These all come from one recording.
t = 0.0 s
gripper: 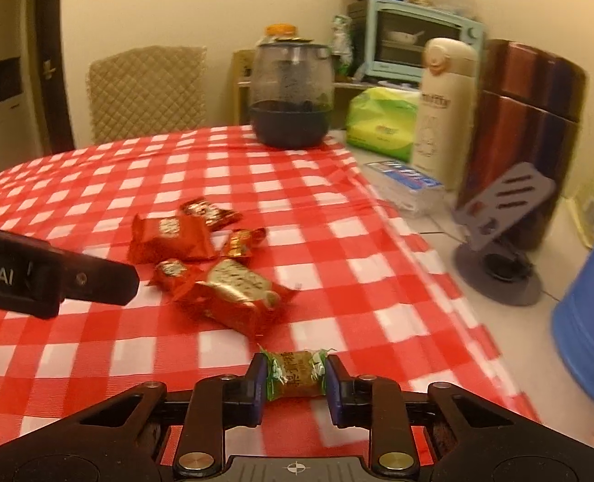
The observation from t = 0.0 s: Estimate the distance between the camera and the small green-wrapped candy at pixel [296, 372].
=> 140 mm
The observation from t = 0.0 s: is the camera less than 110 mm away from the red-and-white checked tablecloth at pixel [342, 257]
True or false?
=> false
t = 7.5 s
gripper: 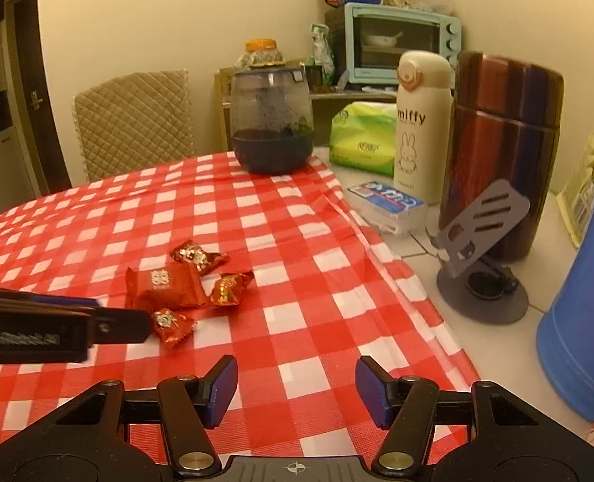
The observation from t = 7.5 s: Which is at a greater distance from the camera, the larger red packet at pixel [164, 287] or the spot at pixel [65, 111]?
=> the spot at pixel [65, 111]
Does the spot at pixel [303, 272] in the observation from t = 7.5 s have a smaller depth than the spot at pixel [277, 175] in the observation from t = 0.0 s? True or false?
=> true
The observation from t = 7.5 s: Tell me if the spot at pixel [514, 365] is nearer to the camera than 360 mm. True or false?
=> true
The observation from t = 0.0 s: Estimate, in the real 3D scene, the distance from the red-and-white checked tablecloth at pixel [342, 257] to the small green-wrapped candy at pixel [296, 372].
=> 133 mm
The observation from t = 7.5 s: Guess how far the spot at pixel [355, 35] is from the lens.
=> 984 mm
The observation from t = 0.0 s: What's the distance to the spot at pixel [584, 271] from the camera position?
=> 182 mm
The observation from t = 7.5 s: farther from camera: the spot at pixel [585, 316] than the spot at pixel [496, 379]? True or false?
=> false
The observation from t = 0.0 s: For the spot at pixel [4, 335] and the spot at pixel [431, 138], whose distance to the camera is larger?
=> the spot at pixel [431, 138]
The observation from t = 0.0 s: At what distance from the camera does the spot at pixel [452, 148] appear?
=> 370 mm
